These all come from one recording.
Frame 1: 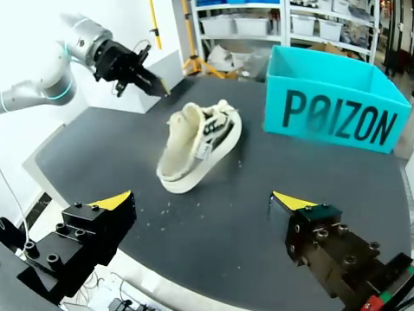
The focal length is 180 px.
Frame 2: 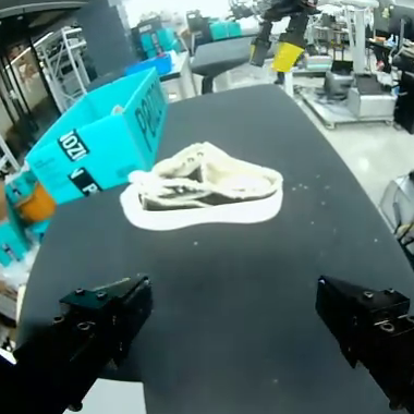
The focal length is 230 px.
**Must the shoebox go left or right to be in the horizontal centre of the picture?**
Right

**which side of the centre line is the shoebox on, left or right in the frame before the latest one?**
Right

